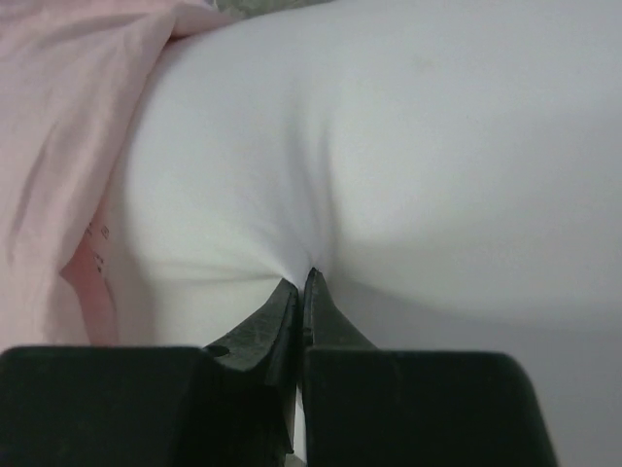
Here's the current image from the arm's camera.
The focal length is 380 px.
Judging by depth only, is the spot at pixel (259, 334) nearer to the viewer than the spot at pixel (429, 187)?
Yes
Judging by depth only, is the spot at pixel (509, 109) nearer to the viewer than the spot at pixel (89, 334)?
Yes
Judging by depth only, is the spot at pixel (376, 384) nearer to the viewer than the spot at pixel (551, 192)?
Yes
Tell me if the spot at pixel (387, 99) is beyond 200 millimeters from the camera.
No
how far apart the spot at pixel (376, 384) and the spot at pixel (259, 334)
Around 56 millimeters
